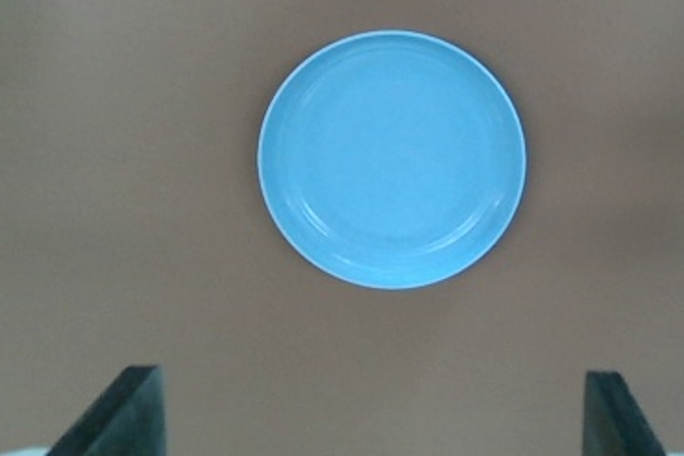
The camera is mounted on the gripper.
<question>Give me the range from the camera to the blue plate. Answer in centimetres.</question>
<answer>54.7</answer>
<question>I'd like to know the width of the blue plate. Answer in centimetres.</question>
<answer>19.8</answer>
